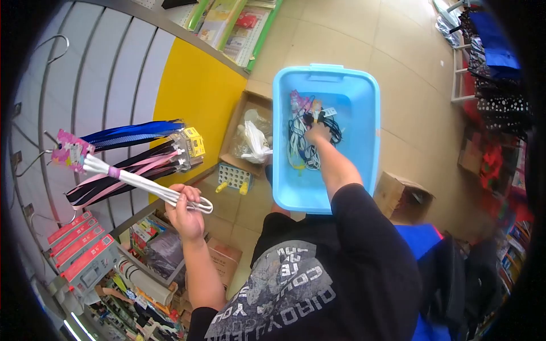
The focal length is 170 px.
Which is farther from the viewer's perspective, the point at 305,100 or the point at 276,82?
the point at 305,100

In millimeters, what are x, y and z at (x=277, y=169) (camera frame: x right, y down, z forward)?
(14, -4, 563)

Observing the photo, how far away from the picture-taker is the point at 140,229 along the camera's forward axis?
1598mm

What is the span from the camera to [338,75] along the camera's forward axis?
46.6cm

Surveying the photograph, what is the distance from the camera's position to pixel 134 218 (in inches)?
20.10

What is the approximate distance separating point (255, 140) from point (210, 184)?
2.279ft

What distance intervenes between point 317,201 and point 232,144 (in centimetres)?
90.8

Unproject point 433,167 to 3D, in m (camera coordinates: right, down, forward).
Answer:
(2.302, -0.053, 1.696)

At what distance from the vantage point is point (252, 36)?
2.976 ft

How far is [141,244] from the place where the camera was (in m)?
2.071

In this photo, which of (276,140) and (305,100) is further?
(305,100)

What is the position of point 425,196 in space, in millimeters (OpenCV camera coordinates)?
(1147, 195, 926)

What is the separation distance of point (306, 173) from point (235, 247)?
1.284 metres

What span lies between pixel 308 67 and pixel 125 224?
0.869 meters

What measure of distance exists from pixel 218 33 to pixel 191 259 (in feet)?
3.084

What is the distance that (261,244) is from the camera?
70.8cm

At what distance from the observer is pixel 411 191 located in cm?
102.5

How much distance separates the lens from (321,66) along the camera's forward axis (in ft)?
1.488

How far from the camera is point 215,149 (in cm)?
114.7

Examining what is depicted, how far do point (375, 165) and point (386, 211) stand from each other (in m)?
0.708
